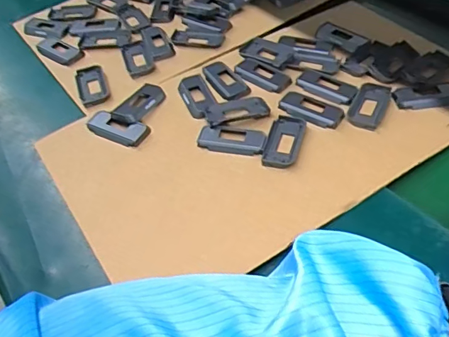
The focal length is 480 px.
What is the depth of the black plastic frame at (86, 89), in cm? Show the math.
Endpoints: (87, 67), (97, 104)
Real size ~ 5.1 cm
Size in pixels = sqrt((97 - 87)**2 + (104 - 67)**2) = 38 px
Distance from the camera = focal length * real size / size in pixels = 480 * 5.1 / 38 = 64.4 cm
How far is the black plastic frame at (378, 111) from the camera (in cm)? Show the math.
Endpoints: (378, 84), (360, 127)
Real size ~ 5.5 cm
Size in pixels = sqrt((378 - 360)**2 + (127 - 84)**2) = 47 px
Distance from the camera = focal length * real size / size in pixels = 480 * 5.5 / 47 = 56.2 cm
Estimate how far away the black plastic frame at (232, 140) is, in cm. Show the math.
Endpoints: (199, 135), (264, 144)
Real size ~ 7.5 cm
Size in pixels = sqrt((264 - 199)**2 + (144 - 135)**2) = 66 px
Distance from the camera = focal length * real size / size in pixels = 480 * 7.5 / 66 = 54.5 cm
